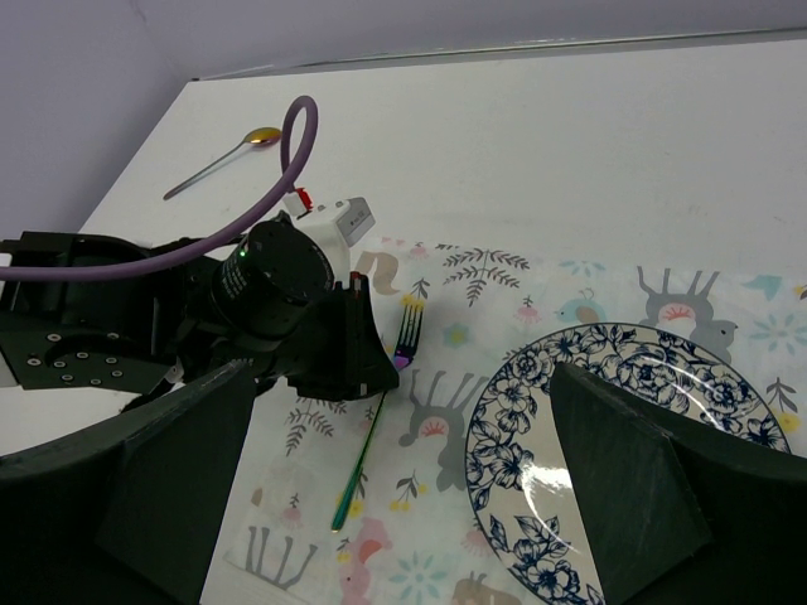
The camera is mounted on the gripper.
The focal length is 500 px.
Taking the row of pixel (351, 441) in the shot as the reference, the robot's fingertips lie above it.
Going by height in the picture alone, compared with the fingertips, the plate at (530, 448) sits lower.
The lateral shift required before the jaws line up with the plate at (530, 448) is 10.2 cm to the right.
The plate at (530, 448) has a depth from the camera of 38.7 cm.
